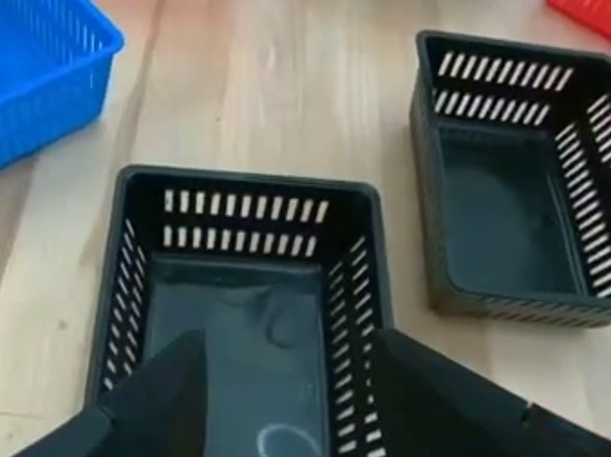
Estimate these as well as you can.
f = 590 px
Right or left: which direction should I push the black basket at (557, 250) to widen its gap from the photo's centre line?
Right.
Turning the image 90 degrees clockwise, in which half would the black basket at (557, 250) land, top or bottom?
Bottom.
